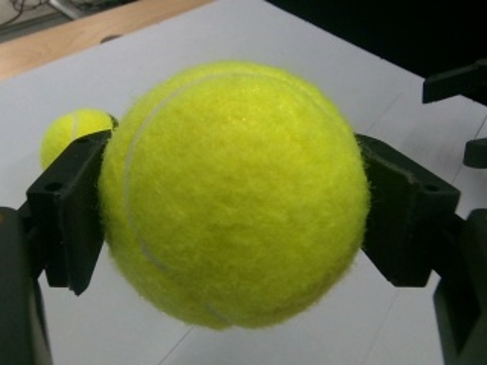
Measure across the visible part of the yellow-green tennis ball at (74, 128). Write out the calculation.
Physical size ≈ 4.8 cm
Opposite edges: (42, 149), (104, 111)
Size in the image = √((104 - 42)² + (149 - 111)²) = 73 px
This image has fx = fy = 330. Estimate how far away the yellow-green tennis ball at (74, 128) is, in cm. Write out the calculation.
Distance from the camera = focal length · physical size / size in the image = 330 · 4.8 / 73 = 21.7 cm
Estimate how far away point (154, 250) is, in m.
0.078
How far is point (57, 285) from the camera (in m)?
0.084
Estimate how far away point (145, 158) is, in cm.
7.6
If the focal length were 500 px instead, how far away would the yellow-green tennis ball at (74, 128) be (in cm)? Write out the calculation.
Distance from the camera = focal length · physical size / size in the image = 500 · 4.8 / 73 = 32.9 cm
